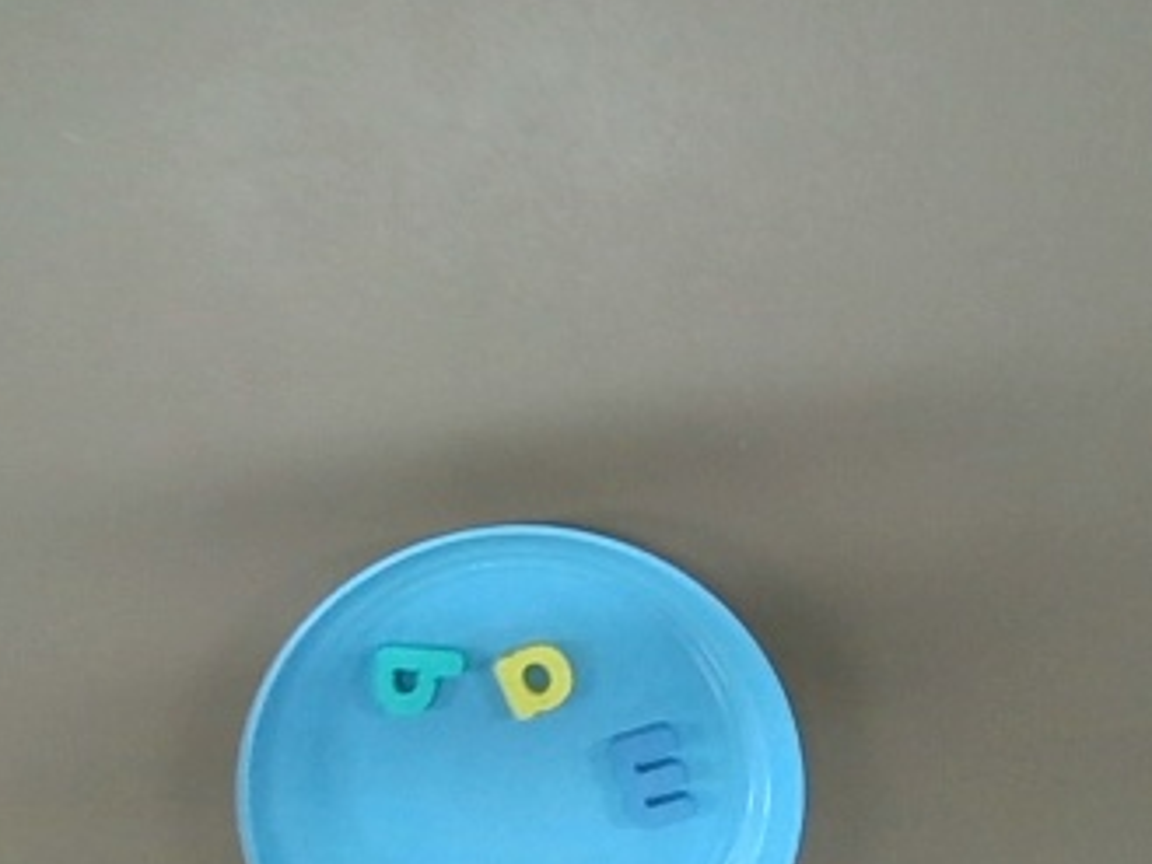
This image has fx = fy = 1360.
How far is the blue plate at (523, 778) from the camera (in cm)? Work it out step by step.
True span ≈ 19.7 cm
Edges: (239, 792), (803, 792)
Span in pixels = 803 - 239 = 564 px
Distance from the camera = focal length × true span / span in pixels = 1360 × 19.7 / 564 = 47.5 cm
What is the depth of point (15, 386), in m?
0.484
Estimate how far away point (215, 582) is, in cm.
49.2
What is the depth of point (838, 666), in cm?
49.1
